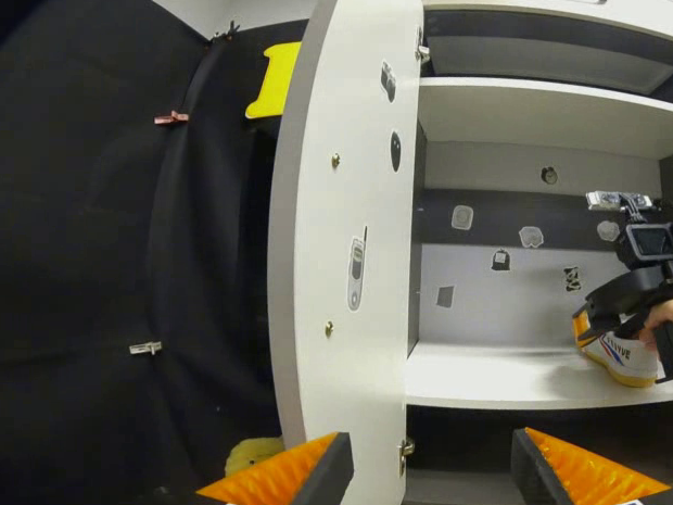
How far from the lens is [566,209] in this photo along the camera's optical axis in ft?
1.765

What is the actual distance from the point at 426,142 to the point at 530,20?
1.090 ft

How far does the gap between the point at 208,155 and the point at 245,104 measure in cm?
20.3

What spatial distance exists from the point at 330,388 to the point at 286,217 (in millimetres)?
107

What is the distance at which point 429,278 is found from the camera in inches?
24.86

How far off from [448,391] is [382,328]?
0.599 ft

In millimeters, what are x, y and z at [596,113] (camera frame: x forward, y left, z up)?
(370, -364, 250)

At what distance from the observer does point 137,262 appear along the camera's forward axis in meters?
0.854

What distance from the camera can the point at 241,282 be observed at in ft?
3.013

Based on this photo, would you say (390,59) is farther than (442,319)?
No

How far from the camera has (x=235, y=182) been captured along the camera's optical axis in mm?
940

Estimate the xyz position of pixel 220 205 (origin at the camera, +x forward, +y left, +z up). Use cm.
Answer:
(93.4, 33.0, 14.8)

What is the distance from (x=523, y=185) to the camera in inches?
22.37

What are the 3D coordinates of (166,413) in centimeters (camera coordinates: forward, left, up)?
(84.9, 54.7, -51.1)

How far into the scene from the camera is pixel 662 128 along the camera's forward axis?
33.4cm

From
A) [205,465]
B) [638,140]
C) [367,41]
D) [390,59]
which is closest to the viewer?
[367,41]

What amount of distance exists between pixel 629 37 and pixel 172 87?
1198 mm

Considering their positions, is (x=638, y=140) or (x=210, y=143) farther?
(x=210, y=143)

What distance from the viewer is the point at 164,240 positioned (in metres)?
0.923

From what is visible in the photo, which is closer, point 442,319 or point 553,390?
point 553,390

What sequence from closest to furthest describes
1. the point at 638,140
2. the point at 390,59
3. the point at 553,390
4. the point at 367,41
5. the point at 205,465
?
1. the point at 367,41
2. the point at 390,59
3. the point at 553,390
4. the point at 638,140
5. the point at 205,465

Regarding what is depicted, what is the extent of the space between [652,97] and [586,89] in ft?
1.197

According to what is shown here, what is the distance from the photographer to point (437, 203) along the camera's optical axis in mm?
626
